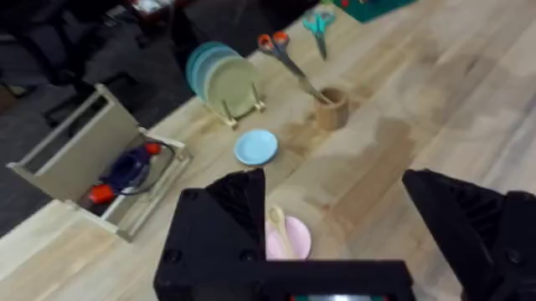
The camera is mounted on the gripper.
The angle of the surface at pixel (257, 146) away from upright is 86°.
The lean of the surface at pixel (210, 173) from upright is 90°.
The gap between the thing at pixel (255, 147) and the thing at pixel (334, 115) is 7.7 centimetres.
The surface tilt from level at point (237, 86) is 76°.
